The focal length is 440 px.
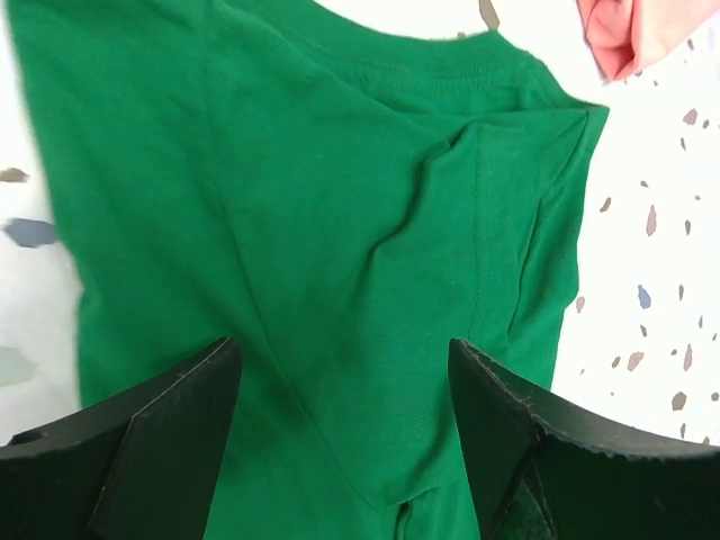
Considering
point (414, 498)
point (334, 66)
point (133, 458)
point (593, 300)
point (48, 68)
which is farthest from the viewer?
point (593, 300)

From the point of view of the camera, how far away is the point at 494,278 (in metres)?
0.221

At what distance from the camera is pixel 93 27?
136mm

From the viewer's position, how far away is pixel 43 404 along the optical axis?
14.0cm

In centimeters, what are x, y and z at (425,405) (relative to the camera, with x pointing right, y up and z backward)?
(2.7, -6.0, -20.0)

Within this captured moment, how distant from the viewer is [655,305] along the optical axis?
311mm

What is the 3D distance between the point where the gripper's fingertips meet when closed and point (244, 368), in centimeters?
4.4

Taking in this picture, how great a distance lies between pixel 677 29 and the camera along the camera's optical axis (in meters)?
0.264

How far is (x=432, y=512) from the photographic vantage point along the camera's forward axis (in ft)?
0.699

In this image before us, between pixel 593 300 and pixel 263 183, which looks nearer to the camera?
pixel 263 183

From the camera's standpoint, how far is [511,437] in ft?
0.284

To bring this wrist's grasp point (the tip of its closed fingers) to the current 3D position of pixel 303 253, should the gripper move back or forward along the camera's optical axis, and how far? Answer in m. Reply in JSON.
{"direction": "forward", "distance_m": 0.026}

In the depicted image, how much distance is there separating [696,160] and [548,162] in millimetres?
182

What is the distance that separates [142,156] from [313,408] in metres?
0.112

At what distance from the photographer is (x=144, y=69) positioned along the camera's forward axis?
143 millimetres

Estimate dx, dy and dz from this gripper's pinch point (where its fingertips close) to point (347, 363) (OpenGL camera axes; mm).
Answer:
(0, -13, -35)

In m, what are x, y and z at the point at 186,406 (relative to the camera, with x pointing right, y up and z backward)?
(-0.042, -0.031, -0.101)

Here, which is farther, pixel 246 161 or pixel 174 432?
pixel 246 161

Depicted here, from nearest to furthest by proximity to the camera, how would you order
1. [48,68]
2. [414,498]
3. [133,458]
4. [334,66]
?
[133,458]
[48,68]
[334,66]
[414,498]

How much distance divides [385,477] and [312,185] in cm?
13.0

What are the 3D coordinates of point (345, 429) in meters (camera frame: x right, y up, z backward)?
(-0.009, -0.064, -0.180)

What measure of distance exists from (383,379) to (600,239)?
0.178m

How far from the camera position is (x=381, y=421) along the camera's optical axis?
187 millimetres

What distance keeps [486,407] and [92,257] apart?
127 mm

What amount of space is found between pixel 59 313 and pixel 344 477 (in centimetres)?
12.4

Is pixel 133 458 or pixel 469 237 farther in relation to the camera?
pixel 469 237

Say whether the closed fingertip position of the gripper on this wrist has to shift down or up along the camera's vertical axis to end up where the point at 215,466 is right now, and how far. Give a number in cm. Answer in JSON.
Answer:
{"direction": "down", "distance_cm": 2.9}
